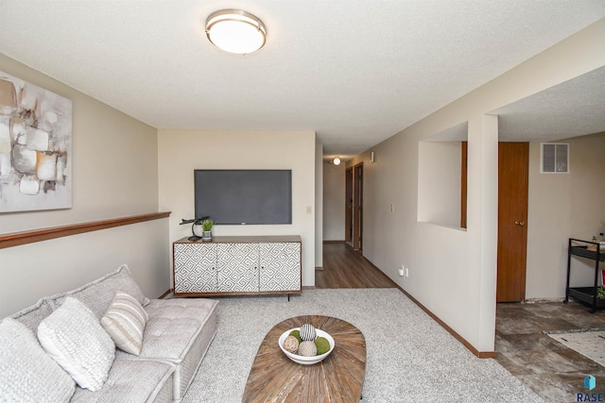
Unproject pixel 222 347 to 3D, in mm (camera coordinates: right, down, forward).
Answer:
(-704, 1291, 2336)

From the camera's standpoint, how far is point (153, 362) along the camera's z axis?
1.58 metres

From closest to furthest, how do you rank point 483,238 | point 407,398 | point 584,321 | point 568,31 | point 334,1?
point 334,1, point 568,31, point 407,398, point 483,238, point 584,321

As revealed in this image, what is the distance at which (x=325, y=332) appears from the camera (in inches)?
69.6

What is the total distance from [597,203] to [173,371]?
5.02m

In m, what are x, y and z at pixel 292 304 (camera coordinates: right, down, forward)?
(-0.12, 1.28, 3.29)

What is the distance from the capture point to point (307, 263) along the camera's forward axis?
3812mm

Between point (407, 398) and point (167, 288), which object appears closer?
point (407, 398)

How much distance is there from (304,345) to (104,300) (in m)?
1.46

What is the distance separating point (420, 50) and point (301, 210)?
255 cm

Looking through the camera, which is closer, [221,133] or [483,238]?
[483,238]

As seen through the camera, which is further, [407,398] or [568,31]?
[407,398]

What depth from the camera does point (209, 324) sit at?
90.9 inches

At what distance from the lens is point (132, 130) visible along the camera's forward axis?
10.1 feet

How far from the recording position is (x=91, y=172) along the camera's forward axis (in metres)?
2.40

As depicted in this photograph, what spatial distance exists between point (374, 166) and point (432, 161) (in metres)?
1.69

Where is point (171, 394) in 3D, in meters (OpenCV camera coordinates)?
(-0.80, 1.18, 1.63)

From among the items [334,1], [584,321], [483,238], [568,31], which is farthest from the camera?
[584,321]

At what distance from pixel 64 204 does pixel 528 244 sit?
16.2 feet

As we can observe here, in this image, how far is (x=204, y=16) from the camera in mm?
1332

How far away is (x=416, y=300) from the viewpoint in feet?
10.9

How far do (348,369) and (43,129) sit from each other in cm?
259

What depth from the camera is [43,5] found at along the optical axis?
125cm
